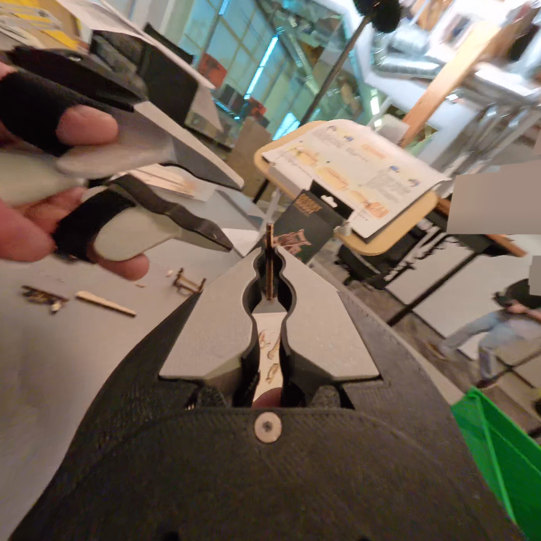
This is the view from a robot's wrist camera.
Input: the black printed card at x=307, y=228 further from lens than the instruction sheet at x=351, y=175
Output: No
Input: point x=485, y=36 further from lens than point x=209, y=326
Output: Yes
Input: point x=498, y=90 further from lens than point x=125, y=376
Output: Yes
